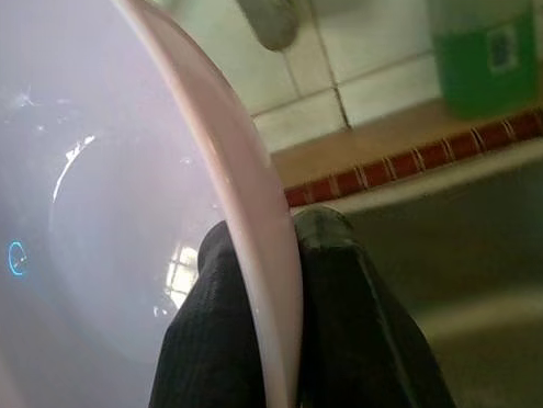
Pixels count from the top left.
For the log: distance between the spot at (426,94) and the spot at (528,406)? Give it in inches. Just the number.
9.3

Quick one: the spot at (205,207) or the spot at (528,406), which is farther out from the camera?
spot at (528,406)

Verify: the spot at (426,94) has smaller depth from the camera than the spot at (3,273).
nope

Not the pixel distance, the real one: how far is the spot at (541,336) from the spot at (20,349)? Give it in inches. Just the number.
13.6

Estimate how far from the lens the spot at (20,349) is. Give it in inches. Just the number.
5.3

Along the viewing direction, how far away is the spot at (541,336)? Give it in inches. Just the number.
13.3

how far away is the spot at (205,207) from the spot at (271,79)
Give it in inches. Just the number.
10.4

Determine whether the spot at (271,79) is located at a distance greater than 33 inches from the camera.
nope

